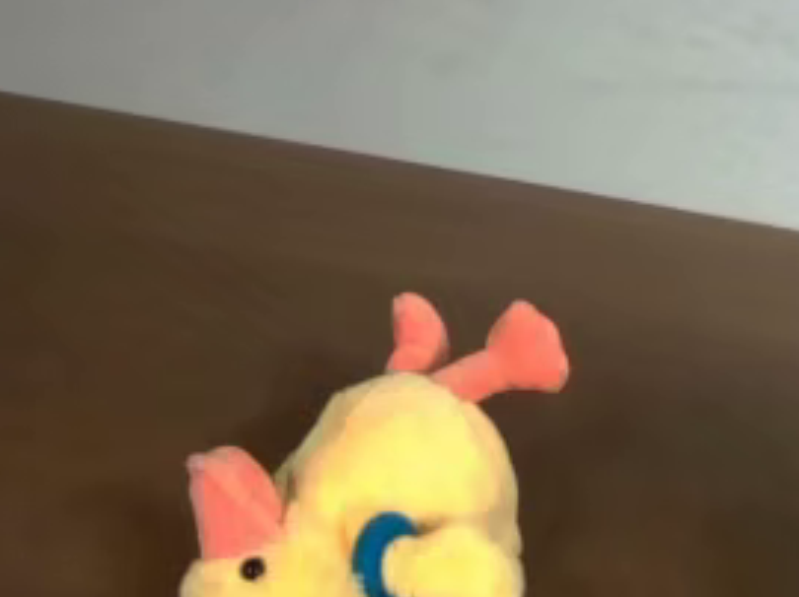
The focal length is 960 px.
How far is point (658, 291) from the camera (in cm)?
52.0
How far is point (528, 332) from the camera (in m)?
0.395
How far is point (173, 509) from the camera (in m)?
0.330
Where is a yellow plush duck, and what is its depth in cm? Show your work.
Position in the image: (359, 542)
Edges: (190, 490), (517, 526)
Size in the image = √((517 − 190)² + (526 − 490)²) = 329 px
Actual size ≈ 9.6 cm
Depth = focal length × actual size ÷ size in the image = 960 × 9.6 ÷ 329 = 28.0 cm
